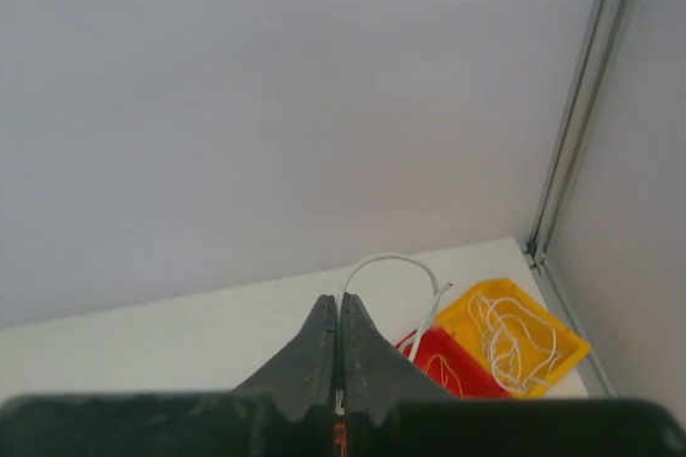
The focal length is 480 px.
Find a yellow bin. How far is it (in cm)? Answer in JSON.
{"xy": [496, 320], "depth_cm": 65.9}
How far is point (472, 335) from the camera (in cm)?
64.7
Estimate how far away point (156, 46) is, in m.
0.498
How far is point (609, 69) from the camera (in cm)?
56.3
